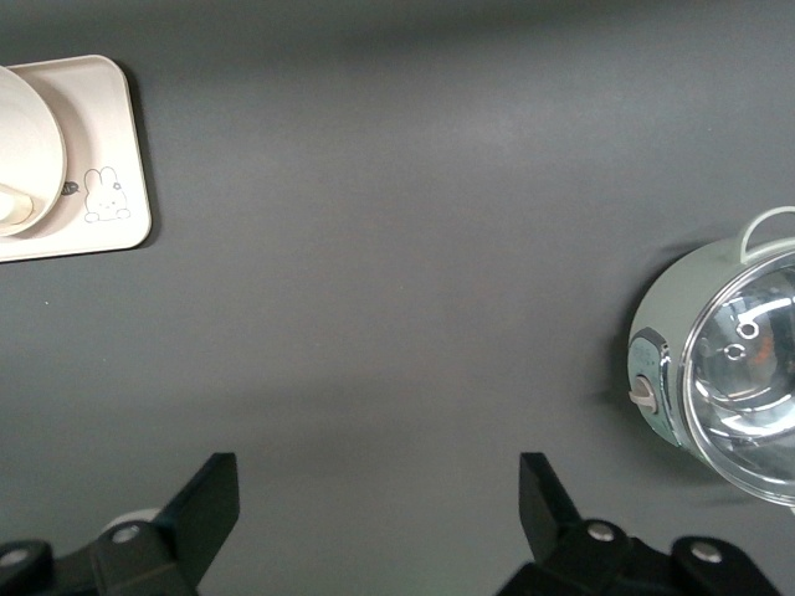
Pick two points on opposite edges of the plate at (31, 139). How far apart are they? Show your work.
Actual span ≈ 16.0 cm
Edge pixels: (32, 88), (32, 224)
Apparent span = 224 - 88 = 136 px
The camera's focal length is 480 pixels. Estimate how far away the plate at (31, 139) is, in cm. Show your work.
Distance = focal length × actual span / apparent span = 480 × 16.0 / 136 = 56.5 cm
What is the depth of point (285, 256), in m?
0.58
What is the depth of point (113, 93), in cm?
56.2
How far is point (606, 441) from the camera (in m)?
0.58
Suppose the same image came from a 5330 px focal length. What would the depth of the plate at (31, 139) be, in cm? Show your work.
Distance = focal length × actual span / apparent span = 5330 × 16.0 / 136 = 627.1 cm
